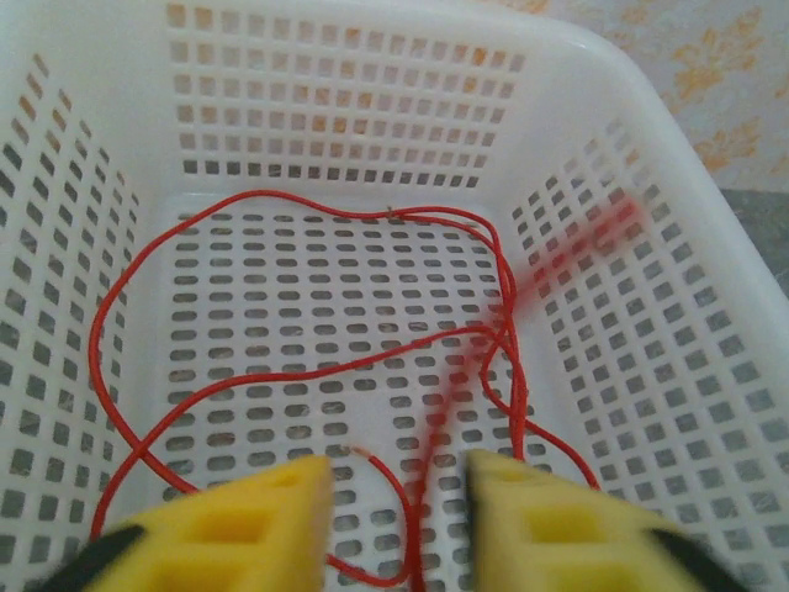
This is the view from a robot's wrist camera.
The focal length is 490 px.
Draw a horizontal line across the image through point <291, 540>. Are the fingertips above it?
Yes.
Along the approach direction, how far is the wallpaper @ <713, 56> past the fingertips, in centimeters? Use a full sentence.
In the gripper's forward direction, the gap from the tips to the wallpaper @ <713, 56> measures 24.4 centimetres.
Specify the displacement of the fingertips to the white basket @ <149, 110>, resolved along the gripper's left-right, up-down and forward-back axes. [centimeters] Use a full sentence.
The TCP reaches the white basket @ <149, 110> after a tool-frame translation of 10.8 centimetres left, 5.4 centimetres up and 15.5 centimetres forward.
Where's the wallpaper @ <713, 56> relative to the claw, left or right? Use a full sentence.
To grasp the wallpaper @ <713, 56>, the jaws have to slide right.
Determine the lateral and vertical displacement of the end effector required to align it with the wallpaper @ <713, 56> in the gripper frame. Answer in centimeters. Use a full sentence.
The sideways and vertical offset from the gripper's axis to the wallpaper @ <713, 56> is 18.3 centimetres right and 7.6 centimetres up.
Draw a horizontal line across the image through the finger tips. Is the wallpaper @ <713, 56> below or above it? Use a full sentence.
The wallpaper @ <713, 56> appears above the finger tips in the image.
